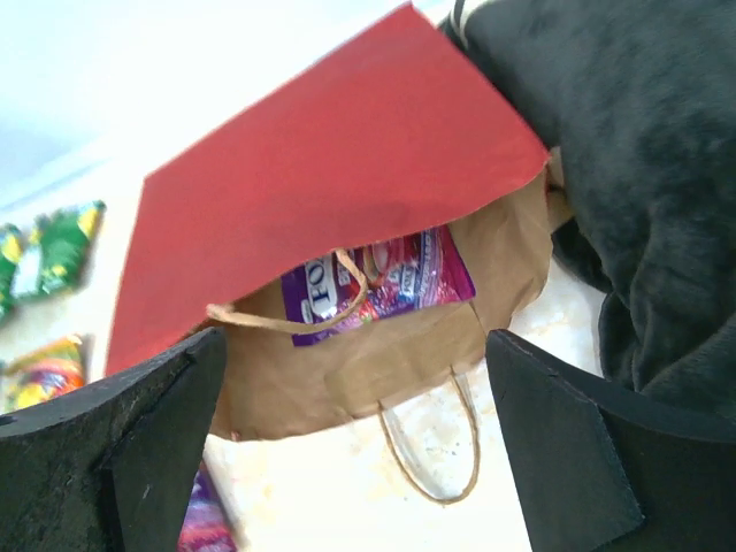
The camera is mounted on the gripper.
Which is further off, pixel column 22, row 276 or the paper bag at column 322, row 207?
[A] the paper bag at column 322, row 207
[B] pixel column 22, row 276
B
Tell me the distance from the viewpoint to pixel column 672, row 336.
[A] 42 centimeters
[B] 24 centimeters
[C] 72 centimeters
B
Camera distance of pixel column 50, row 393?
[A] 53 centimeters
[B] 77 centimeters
A
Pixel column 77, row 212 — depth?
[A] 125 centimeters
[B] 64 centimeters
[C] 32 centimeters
B
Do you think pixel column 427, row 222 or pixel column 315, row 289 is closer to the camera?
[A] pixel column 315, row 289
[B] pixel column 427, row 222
B
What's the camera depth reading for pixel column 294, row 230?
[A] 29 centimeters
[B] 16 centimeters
A
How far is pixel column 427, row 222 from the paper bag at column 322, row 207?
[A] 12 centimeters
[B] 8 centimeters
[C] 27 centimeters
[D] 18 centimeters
B
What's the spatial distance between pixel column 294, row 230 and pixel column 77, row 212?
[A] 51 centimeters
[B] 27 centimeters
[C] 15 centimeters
A
